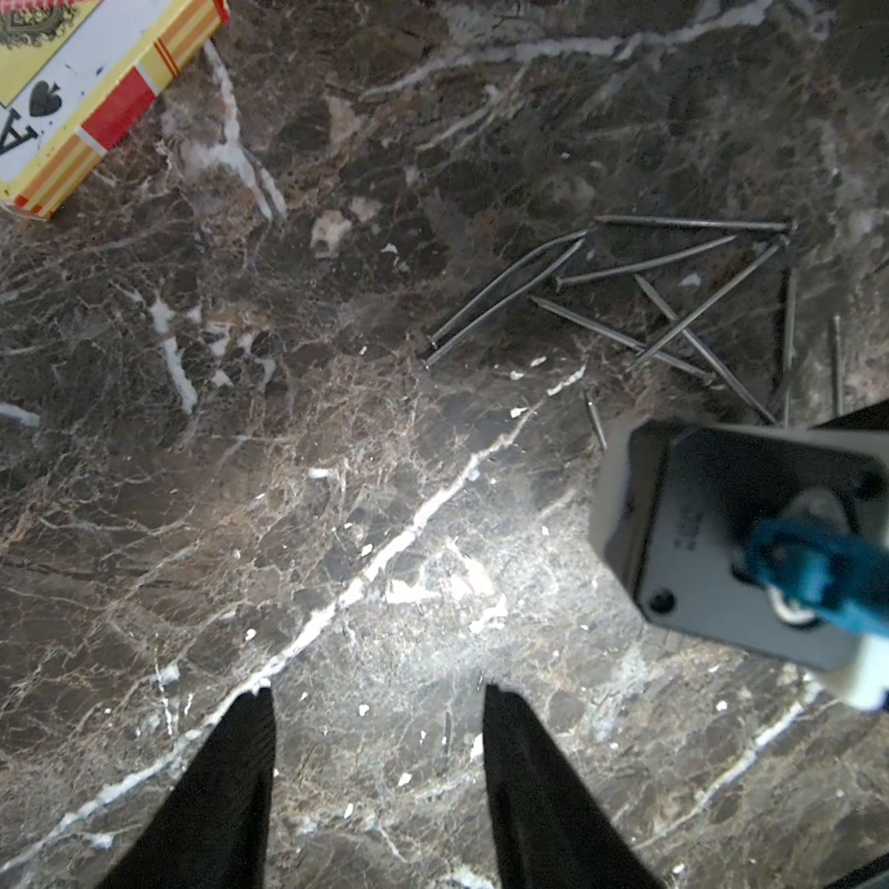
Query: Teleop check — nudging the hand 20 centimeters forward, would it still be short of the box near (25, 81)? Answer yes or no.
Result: No
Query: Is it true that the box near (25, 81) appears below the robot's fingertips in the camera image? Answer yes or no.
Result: No
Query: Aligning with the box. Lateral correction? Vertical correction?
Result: 10.8 centimeters to the left, 10.9 centimeters up
